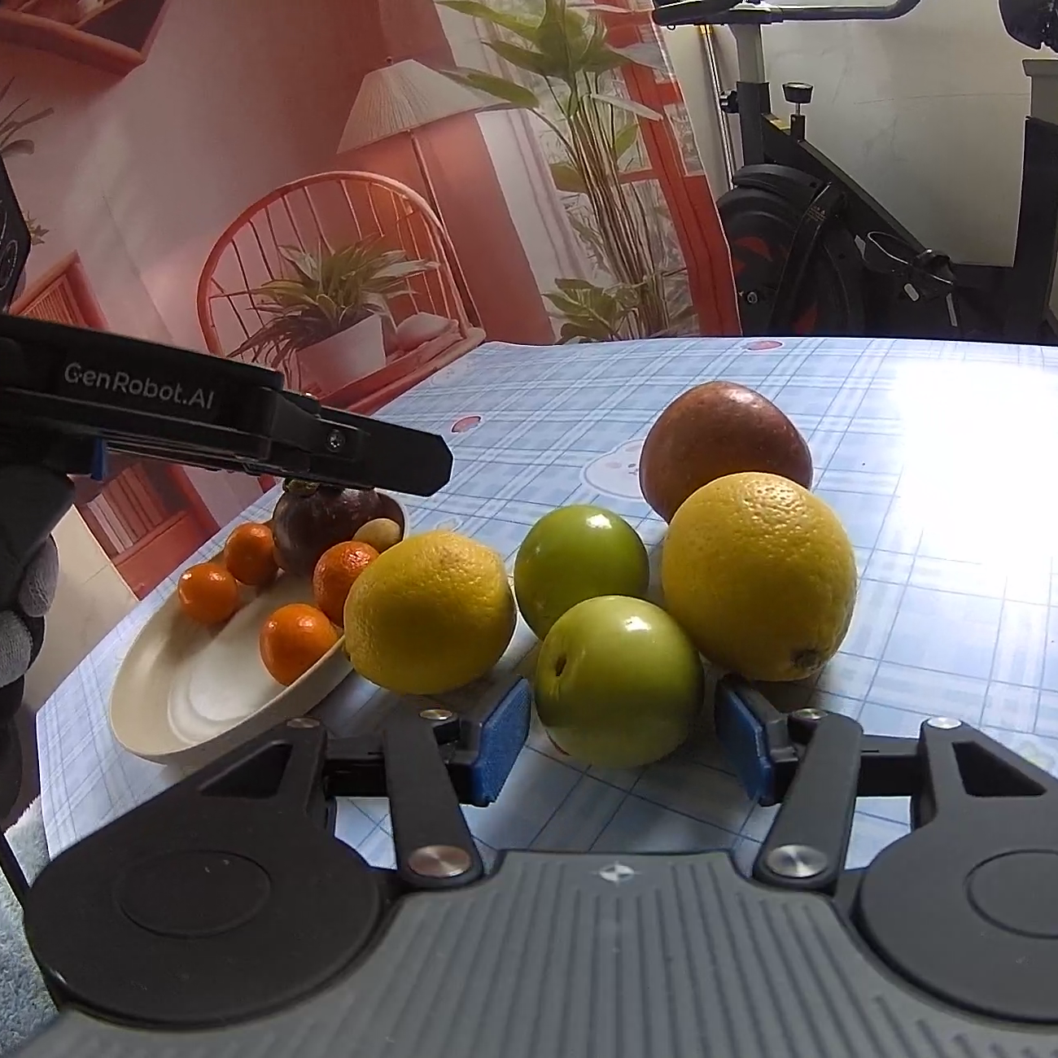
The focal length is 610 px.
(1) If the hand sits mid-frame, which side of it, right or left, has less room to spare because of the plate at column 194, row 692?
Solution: left
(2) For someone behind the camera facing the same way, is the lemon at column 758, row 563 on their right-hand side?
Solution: yes
